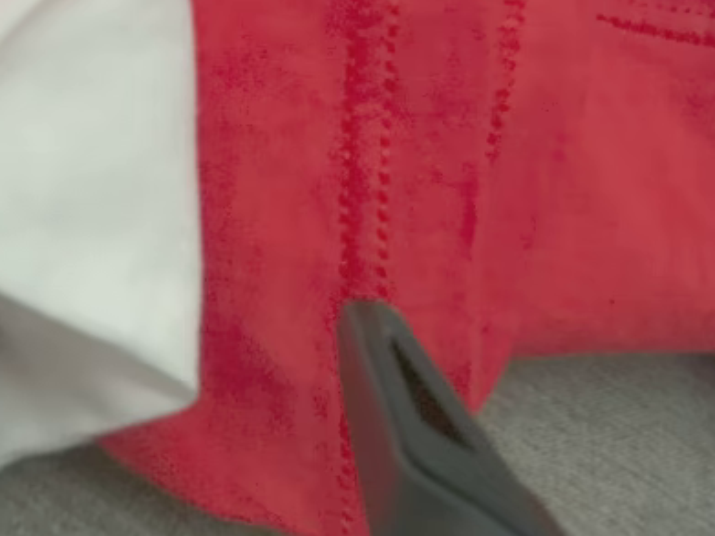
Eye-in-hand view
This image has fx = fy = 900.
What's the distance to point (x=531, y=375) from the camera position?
17.7 centimeters
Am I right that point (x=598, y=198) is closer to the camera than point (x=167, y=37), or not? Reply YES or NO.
NO
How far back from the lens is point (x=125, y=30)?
8.9 centimeters
